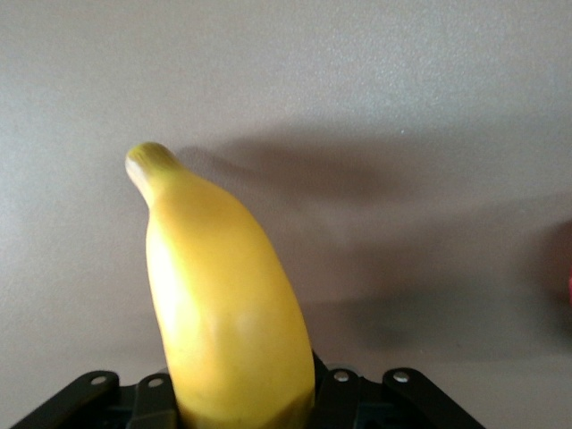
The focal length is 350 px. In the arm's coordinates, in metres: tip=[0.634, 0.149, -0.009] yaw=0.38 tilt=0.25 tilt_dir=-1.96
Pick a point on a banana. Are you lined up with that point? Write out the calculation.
Banana: at (224, 296)
Going straight down, the gripper lands at: (267, 348)
Offset right in the image ~ 0.006 m (measured in the arm's xy plane; from this camera angle, the point appears left of the landing spot)
Offset up in the image ~ 0.061 m
Image right, in the arm's axes = (cos(yaw), sin(yaw)) = (cos(0.38), sin(0.38)) = (0.929, 0.371)
Image up, in the arm's axes = (-sin(yaw), cos(yaw)) = (-0.371, 0.929)
Move = offset right * image right + offset up * image up = 0.006 * (0.929, 0.371) + 0.061 * (-0.371, 0.929) = (-0.017, 0.059) m
Goal = tip + move = (0.634, 0.149) + (-0.017, 0.059) = (0.617, 0.208) m
Distance to move = sqrt((-0.017)**2 + 0.059**2) = 0.061 m
Lined up (within 0.02 m)? 0.061 >= 0.02, so no
